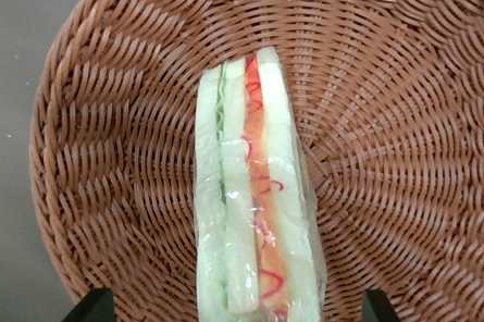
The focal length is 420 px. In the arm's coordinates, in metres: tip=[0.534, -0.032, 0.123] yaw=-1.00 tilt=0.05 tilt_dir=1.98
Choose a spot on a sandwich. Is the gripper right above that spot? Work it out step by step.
Sandwich: pixel (253, 210)
Going straight down, the gripper lands at: (241, 295)
Offset right in the picture ≈ 0.003 m
Offset up in the picture ≈ 0.028 m
Picture right, in the arm's axes = (cos(yaw), sin(yaw)) = (cos(-1.00), sin(-1.00)) = (0.540, -0.841)
Picture up, in the arm's axes = (-sin(yaw), cos(yaw)) = (0.841, 0.540)
Move = offset right · picture right + offset up · picture up = 0.003 · (0.540, -0.841) + 0.028 · (0.841, 0.540) = (0.025, 0.013) m
Goal = tip + move = (0.534, -0.032) + (0.025, 0.013) = (0.559, -0.019) m
Distance to move = √(0.025² + 0.013²) = 0.028 m
Lined up (within 0.02 m)? 0.028 ≥ 0.02, so no
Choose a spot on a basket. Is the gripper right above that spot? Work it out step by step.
Basket: pixel (432, 112)
Going straight down, the gripper lands at: (241, 295)
Offset right in the picture ≈ 0.106 m
Offset up in the picture ≈ 0.065 m
Picture right, in the arm's axes = (cos(yaw), sin(yaw)) = (cos(-1.00), sin(-1.00)) = (0.540, -0.841)
Picture up, in the arm's axes = (-sin(yaw), cos(yaw)) = (0.841, 0.540)
Move = offset right · picture right + offset up · picture up = 0.106 · (0.540, -0.841) + 0.065 · (0.841, 0.540) = (0.112, -0.054) m
Goal = tip + move = (0.534, -0.032) + (0.112, -0.054) = (0.646, -0.086) m
Distance to move = √(0.112² + (-0.054)²) = 0.124 m
Lined up (within 0.02 m)? 0.124 ≥ 0.02, so no
